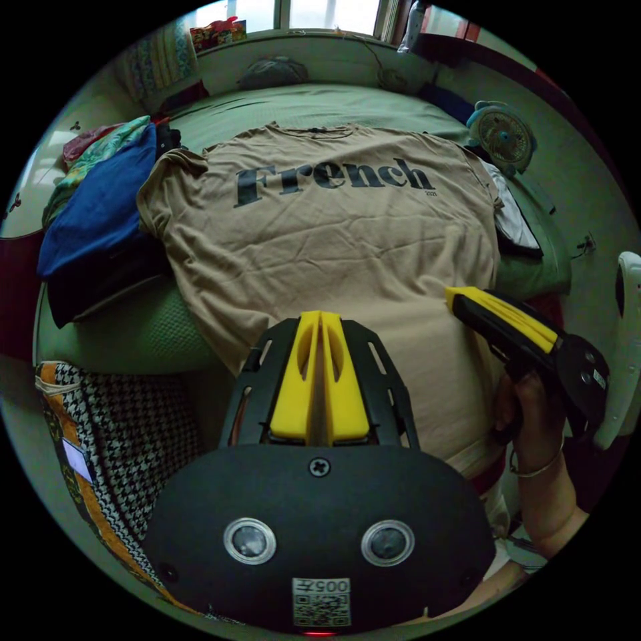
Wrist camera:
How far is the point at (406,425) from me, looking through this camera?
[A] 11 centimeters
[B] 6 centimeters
B
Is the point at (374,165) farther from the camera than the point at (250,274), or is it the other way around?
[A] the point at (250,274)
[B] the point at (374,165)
B
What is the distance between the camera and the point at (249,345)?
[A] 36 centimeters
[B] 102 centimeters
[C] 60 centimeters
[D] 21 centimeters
D
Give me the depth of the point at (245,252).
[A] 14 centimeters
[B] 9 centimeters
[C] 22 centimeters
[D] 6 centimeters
C
